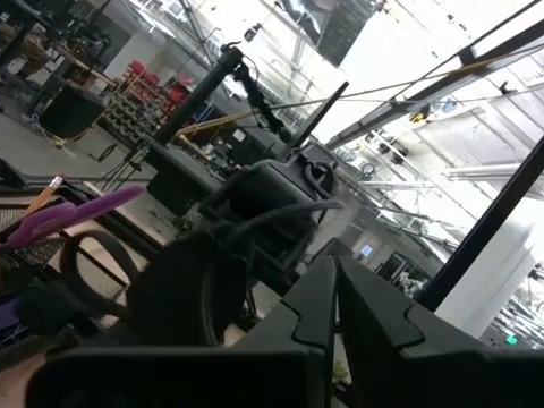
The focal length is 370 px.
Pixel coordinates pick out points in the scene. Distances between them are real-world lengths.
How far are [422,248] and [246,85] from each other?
3557mm

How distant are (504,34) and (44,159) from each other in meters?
3.072

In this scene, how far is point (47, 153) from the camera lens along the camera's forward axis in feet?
9.918

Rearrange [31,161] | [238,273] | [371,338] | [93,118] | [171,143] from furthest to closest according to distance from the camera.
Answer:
1. [93,118]
2. [31,161]
3. [171,143]
4. [238,273]
5. [371,338]

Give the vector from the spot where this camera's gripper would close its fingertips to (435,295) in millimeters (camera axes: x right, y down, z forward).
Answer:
(303, 160, 585)

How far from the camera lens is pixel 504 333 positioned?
3.822m

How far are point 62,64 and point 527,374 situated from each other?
4.187m

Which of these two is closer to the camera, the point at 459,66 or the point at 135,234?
the point at 135,234

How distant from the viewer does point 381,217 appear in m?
4.152

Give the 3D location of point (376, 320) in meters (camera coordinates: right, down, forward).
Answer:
(0.019, 0.021, 0.066)

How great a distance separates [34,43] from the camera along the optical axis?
10.971 feet

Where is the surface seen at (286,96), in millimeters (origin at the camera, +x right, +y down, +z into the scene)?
(166, -1195, 4109)

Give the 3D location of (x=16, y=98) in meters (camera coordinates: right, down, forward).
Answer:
(-2.246, -0.935, 3.426)

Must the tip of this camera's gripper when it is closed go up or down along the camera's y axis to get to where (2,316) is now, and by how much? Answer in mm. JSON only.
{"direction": "down", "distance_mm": 82}

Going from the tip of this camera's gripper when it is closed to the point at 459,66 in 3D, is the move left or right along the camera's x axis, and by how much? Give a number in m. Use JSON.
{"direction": "right", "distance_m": 1.014}

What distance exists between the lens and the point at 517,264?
3171mm

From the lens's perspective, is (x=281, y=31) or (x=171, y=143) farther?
(x=281, y=31)

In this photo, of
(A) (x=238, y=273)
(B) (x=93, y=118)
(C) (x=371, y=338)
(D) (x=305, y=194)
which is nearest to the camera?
(C) (x=371, y=338)

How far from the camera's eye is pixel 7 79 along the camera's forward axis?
337.7cm

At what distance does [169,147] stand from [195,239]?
0.993 m

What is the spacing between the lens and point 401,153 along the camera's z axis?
414.2 cm

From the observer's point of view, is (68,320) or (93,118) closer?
(68,320)

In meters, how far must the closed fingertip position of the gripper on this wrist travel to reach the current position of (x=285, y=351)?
0.076

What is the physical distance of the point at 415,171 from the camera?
411.5cm

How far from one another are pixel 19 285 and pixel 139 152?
787mm

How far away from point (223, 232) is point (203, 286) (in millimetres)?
30

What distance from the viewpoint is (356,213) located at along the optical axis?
4.170 metres
